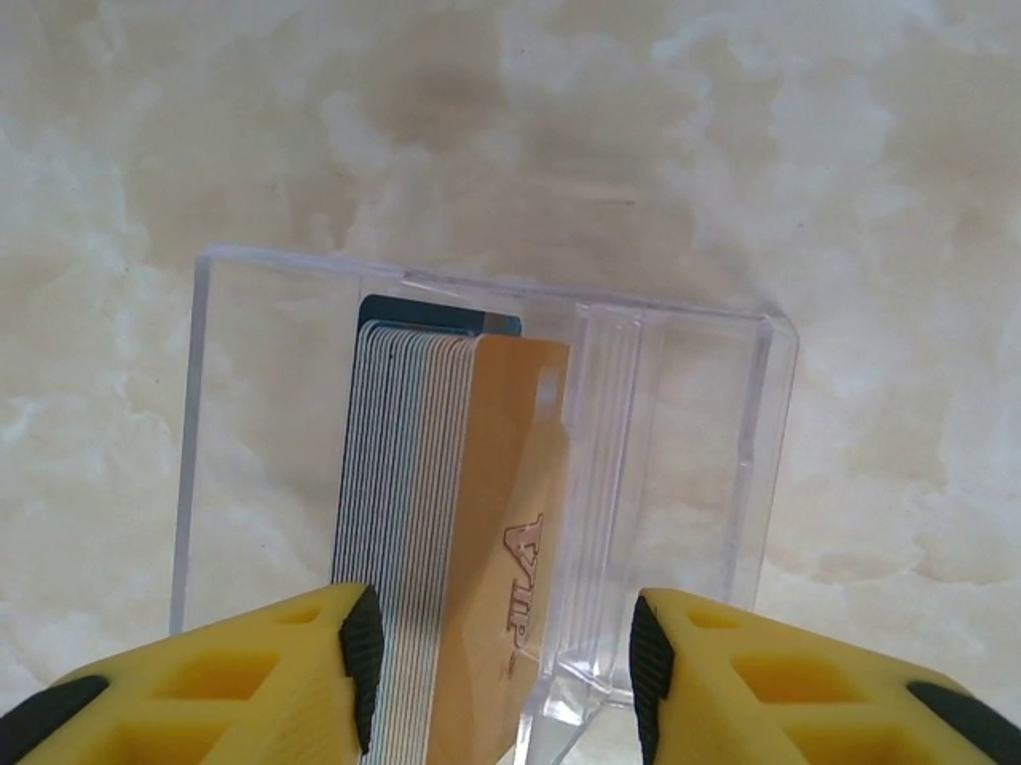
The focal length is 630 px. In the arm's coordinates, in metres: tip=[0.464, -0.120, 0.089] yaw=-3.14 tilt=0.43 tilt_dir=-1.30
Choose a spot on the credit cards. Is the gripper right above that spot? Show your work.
Credit cards: pixel (407, 496)
Going straight down, the gripper lands at: (538, 505)
Gap right in the image ≈ -0.014 m
Gap up in the image ≈ 0.018 m
Image right, in the arm's axes = (cos(yaw), sin(yaw)) = (cos(-3.14), sin(-3.14)) = (-1.000, -0.002)
Image up, in the arm's axes = (-sin(yaw), cos(yaw)) = (0.002, -1.000)
Move = gap right × image right + gap up × image up = -0.014 × (-1.000, -0.002) + 0.018 × (0.002, -1.000) = (0.014, -0.018) m
Target = tip + move = (0.464, -0.120) + (0.014, -0.018) = (0.478, -0.138) m
Distance to move = √(0.014² + (-0.018)²) = 0.023 m
Lined up (within 0.02 m)? 0.023 ≥ 0.02, so no
